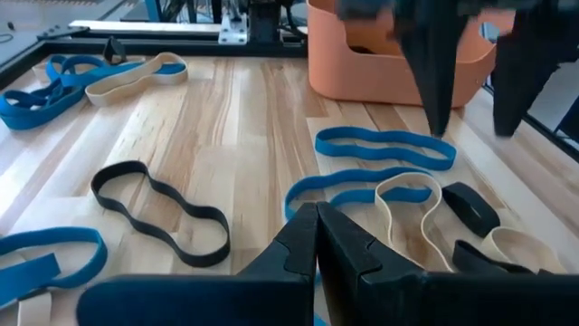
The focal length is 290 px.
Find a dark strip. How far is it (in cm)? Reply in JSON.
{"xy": [129, 167], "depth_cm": 29.5}
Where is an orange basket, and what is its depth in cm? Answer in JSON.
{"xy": [353, 76], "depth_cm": 38.8}
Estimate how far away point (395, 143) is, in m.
0.353
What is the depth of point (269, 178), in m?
0.297
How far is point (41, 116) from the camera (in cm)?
34.1
